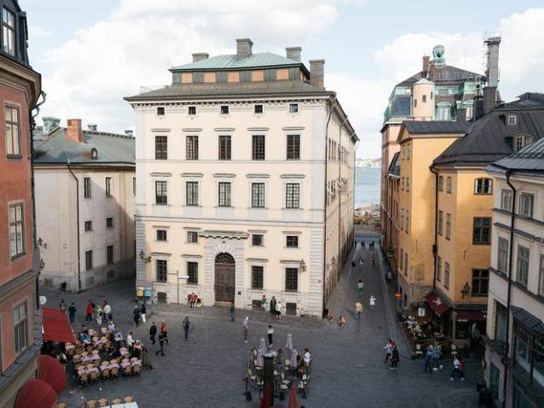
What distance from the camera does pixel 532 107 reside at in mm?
33193

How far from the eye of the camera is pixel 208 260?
130 ft

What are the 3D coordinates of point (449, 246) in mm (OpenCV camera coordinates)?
(11298, 2734, 32542)

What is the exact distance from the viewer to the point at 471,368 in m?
29.1

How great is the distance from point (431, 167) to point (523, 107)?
6873 mm

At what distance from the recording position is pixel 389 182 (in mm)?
58927

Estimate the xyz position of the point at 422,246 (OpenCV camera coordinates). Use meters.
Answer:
(10.74, 3.08, 36.59)

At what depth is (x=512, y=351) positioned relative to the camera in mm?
21600

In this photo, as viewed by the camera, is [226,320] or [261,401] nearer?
[261,401]

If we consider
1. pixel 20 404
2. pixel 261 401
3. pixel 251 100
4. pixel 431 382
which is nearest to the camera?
pixel 20 404

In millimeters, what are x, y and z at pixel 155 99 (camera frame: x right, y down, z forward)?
(-9219, -8236, 39792)

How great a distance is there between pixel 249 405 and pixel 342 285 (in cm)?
2715

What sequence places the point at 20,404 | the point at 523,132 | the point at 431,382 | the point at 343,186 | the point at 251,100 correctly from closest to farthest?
the point at 20,404
the point at 431,382
the point at 523,132
the point at 251,100
the point at 343,186

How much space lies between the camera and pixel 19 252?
1741 cm

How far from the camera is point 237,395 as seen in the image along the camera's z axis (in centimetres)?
2432

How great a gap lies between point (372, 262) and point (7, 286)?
1996 inches

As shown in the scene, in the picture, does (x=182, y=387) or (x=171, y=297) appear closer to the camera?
(x=182, y=387)

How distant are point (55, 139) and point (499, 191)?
38932 mm

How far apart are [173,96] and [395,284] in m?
26.9

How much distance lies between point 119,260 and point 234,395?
93.5 feet

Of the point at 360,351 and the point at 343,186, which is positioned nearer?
the point at 360,351

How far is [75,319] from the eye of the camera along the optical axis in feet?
118

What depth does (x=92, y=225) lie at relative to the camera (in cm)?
4501
